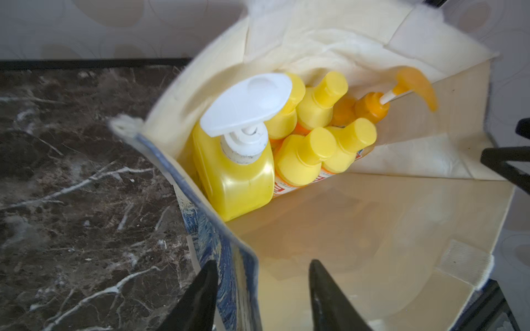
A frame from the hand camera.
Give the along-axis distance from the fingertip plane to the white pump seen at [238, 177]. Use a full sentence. The white pump seen at [238, 177] lies ahead of the gripper tips, along the gripper axis, by 0.070 m.
